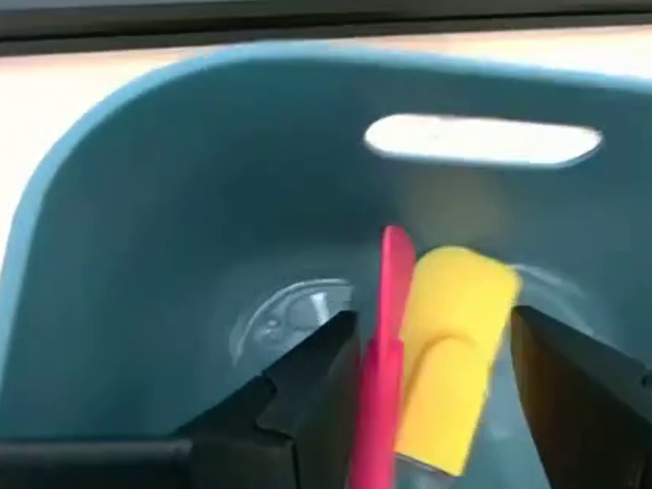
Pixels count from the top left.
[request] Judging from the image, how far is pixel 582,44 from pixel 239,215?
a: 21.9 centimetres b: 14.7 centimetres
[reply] b
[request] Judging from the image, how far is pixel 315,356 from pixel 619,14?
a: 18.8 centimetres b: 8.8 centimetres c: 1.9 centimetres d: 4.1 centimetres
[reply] a
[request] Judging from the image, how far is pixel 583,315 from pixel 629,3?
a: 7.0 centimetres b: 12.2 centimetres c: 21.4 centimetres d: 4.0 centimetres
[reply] b
